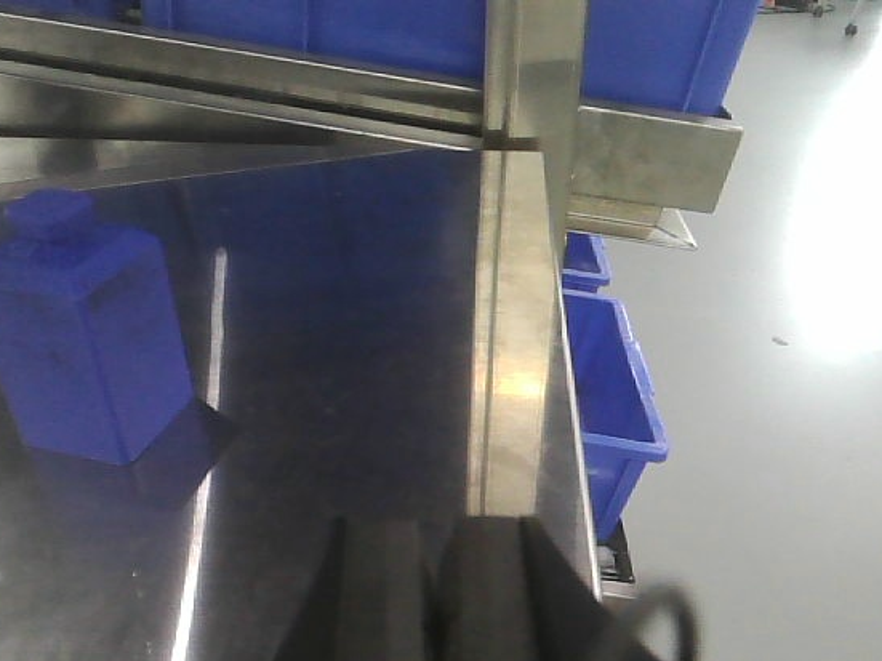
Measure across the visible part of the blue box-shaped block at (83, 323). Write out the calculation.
True size ≈ 9.4 cm
Edges: (33, 193), (135, 456)
Size in pixels = √((135 - 33)² + (456 - 193)²) = 282 px
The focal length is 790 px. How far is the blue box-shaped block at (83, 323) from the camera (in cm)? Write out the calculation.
Distance from the camera = focal length · true size / size in pixels = 790 · 9.4 / 282 = 26.3 cm
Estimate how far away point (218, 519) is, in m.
0.26
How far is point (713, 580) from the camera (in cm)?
146.5
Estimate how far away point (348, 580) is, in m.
0.10
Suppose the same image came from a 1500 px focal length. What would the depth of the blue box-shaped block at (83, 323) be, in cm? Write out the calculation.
Distance from the camera = focal length · true size / size in pixels = 1500 · 9.4 / 282 = 50.0 cm
